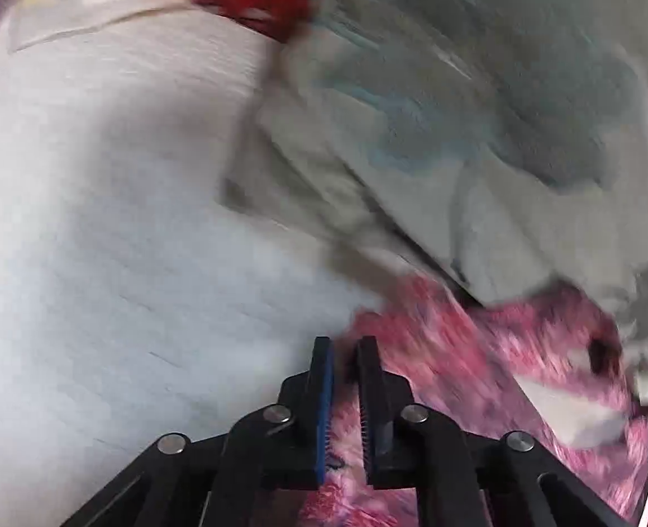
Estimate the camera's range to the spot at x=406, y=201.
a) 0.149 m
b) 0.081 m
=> a
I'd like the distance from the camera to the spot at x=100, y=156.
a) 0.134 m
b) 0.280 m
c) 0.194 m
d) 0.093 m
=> a
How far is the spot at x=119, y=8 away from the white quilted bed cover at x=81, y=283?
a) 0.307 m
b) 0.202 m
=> b
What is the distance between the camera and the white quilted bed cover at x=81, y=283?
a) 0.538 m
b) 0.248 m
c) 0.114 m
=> c
